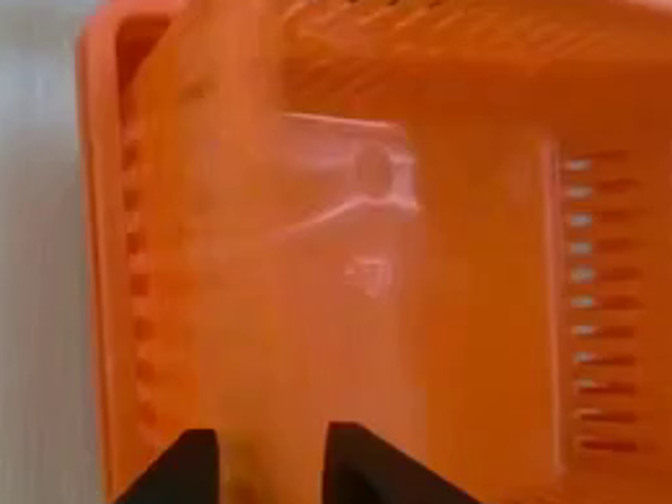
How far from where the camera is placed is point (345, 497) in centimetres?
8.9

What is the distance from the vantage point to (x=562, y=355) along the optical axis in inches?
9.28

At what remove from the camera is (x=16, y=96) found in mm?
185

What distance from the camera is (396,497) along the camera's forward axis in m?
0.082

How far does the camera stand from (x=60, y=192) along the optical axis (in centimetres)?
18.9

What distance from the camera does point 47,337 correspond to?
0.608ft

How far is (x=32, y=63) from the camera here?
18.7 centimetres

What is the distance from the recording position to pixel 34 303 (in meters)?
0.184

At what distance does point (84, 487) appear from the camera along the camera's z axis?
18.8 centimetres
